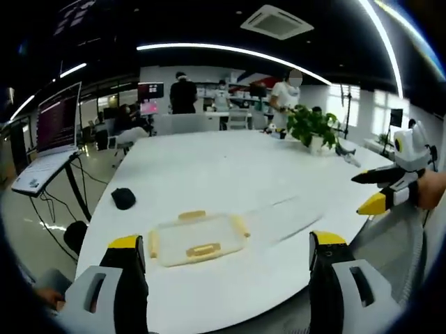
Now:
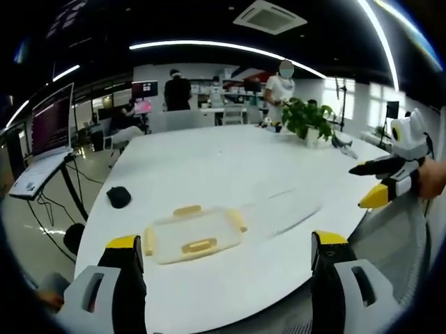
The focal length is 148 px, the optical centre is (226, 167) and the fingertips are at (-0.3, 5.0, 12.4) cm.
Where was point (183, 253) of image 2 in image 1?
[187, 257]
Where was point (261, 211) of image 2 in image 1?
[265, 218]
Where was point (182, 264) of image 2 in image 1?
[186, 267]
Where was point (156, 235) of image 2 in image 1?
[161, 238]
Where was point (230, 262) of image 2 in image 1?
[233, 267]
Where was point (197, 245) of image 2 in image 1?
[201, 249]
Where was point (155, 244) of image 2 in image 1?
[159, 247]
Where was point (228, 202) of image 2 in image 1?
[232, 207]
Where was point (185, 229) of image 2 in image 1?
[190, 233]
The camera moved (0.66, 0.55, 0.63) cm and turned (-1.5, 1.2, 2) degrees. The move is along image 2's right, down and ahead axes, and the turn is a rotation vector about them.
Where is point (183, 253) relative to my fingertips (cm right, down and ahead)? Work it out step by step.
In image 1: (187, 257)
Lens distortion: too large to triangulate
Estimated depth ≈ 20.9 cm
Right of the camera ≈ -7.1 cm
Down from the camera ≈ 14.3 cm
Offset = (right, down, depth) − fingertips = (-7.1, 14.3, 20.9) − (-0.3, 5.0, 12.4) = (-6.8, 9.3, 8.5) cm
Would closing now pinch that exact spot? no
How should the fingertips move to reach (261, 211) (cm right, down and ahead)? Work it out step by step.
In image 1: (265, 218)
Lens distortion: small
Corrected for the turn = (265, 218) rotated by (1.5, -1.2, -2) degrees = (263, 212)
Shift in x = 263 − 261 = 2 px, too small to triangulate
Estimated depth ≈ 32.9 cm
Right of the camera ≈ 8.2 cm
Down from the camera ≈ 10.3 cm
Offset = (right, down, depth) − fingertips = (8.2, 10.3, 32.9) − (-0.3, 5.0, 12.4) = (8.5, 5.3, 20.5) cm
Would closing now pinch that exact spot? no
